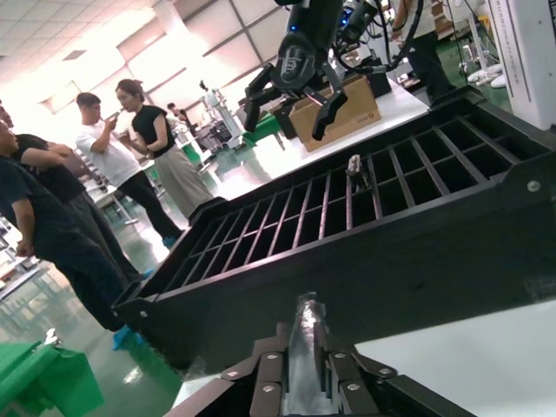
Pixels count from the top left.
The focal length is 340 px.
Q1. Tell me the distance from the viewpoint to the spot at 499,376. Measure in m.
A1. 0.32 metres

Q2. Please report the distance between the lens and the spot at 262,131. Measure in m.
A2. 3.07 metres

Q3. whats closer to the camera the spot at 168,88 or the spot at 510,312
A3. the spot at 510,312

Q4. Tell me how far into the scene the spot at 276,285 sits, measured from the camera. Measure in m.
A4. 0.41 metres

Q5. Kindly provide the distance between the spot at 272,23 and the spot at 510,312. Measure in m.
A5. 7.73 metres

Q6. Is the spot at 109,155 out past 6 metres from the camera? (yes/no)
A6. no

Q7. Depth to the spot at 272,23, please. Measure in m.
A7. 7.02 metres

